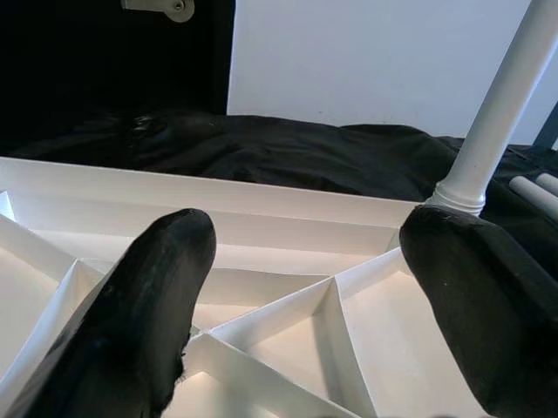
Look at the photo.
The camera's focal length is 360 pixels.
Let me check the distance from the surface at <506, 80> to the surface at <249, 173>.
278 millimetres
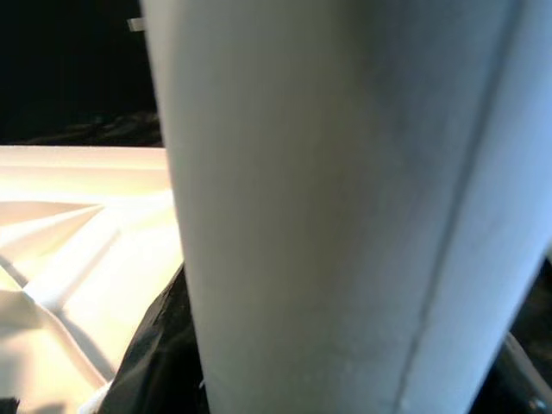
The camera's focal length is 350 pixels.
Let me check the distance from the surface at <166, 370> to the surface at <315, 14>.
58 millimetres
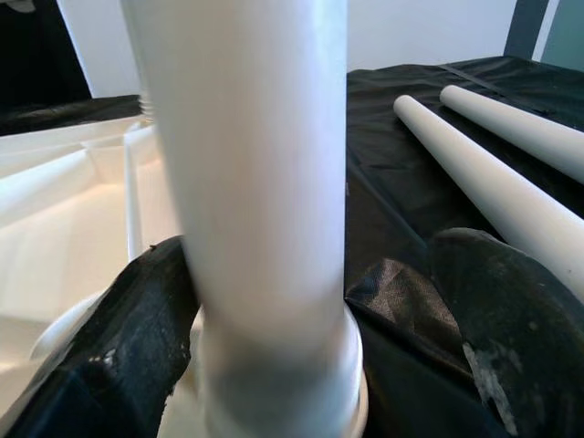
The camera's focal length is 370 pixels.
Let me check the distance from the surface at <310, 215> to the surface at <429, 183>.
204 millimetres
